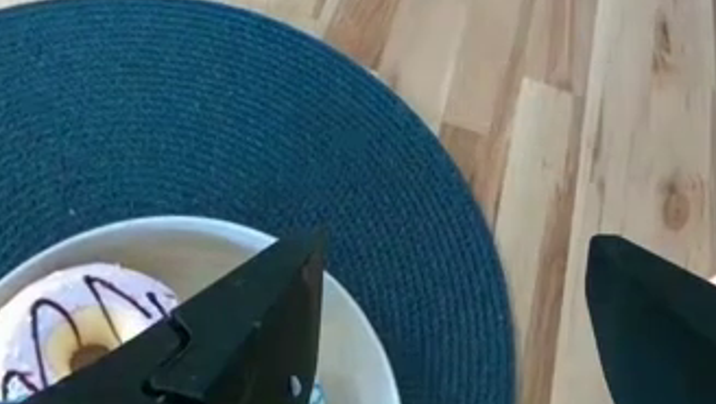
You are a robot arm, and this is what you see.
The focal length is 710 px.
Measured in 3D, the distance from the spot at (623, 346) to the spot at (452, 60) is 14.5 inches.
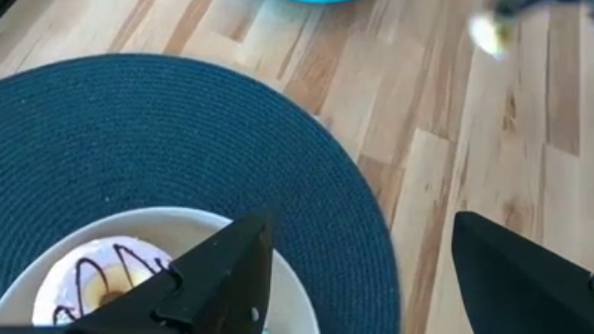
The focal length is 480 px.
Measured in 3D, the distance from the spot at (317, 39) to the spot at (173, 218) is 9.3 inches.
